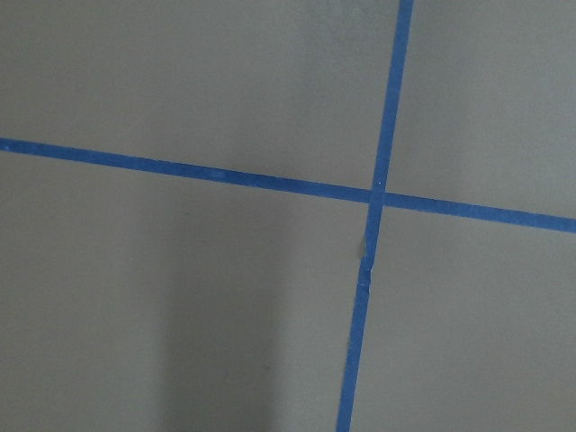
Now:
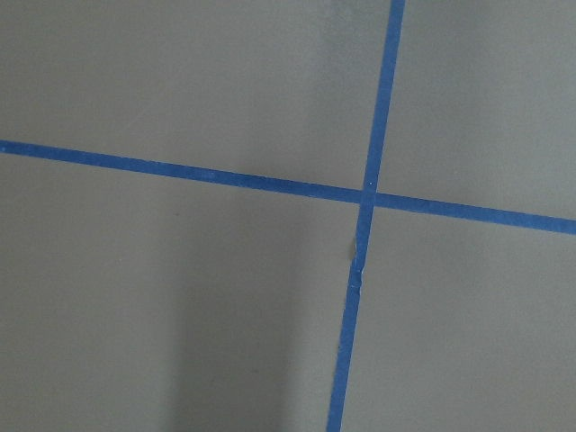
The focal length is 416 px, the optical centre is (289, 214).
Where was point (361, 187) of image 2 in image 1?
[370, 187]
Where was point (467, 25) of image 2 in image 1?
[475, 26]
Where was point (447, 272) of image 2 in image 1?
[454, 270]
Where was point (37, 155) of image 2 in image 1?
[42, 154]
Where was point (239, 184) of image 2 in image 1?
[249, 184]
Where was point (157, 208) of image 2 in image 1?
[166, 208]
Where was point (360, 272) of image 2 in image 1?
[369, 270]
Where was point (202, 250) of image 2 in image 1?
[212, 250]
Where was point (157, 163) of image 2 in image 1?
[166, 162]
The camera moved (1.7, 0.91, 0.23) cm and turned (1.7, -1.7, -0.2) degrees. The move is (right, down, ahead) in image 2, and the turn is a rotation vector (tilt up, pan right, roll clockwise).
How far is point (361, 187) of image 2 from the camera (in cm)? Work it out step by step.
In image 1: (370, 187)
Lens distortion: small
With the camera's turn undone = (370, 187) rotated by (-1.7, 1.7, 0.2) degrees = (383, 200)
Disparity in x = 383 − 361 = 22 px
Pixels from centre = 383 − 289 = 94 px
Depth = (focal length × move right − pixels from centre × move ahead) / disparity = (416 × 1.7 − 94 × 0.23) / 22 = (707.2 − 21.62) / 22 = 685.58 / 22 = 31.2 cm
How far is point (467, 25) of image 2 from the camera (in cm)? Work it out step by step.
In image 1: (475, 26)
Lens distortion: small
With the camera's turn undone = (475, 26) rotated by (-1.7, 1.7, 0.2) degrees = (488, 39)
Disparity in x = 488 − 467 = 21 px
Pixels from centre = 488 − 289 = 199 px
Depth = (focal length × move right − pixels from centre × move ahead) / disparity = (416 × 1.7 − 199 × 0.23) / 21 = (707.2 − 45.77) / 21 = 661.43 / 21 = 31.5 cm
